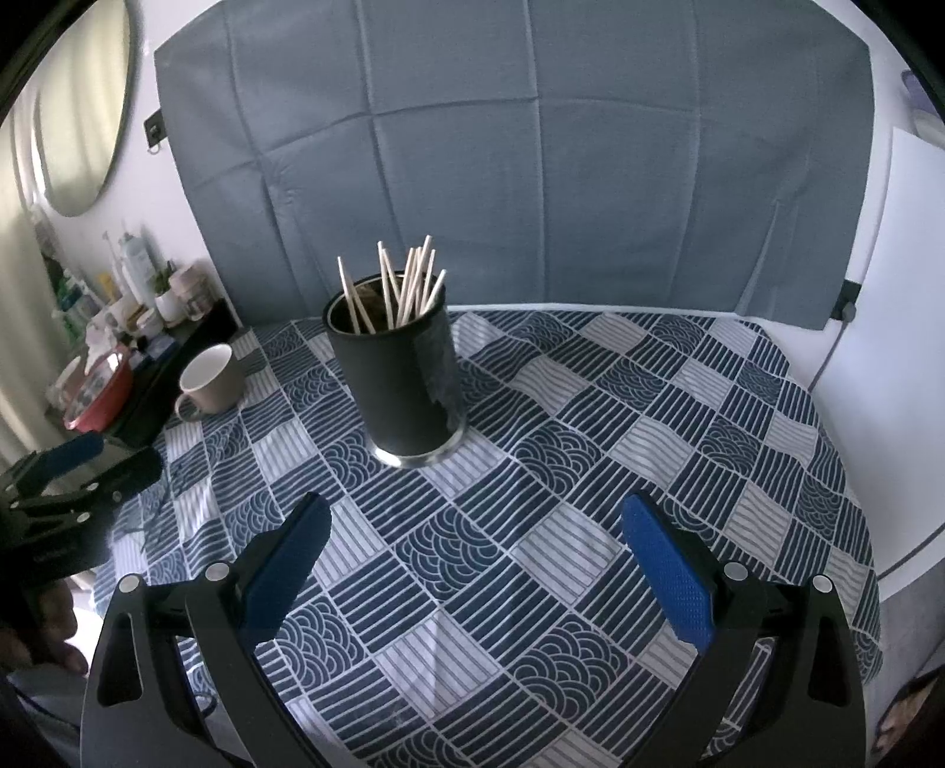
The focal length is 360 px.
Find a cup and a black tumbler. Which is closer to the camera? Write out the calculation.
Cup: pixel (218, 387), depth ~ 41.8 cm
Black tumbler: pixel (401, 374), depth ~ 29.2 cm
Comparison: 29.2 < 41.8
Closer to the camera: black tumbler
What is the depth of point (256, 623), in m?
0.057
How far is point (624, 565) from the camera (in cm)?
27.1
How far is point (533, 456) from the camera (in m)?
0.363
